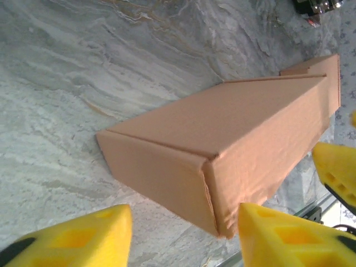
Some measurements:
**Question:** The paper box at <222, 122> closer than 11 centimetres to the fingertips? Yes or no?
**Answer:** yes

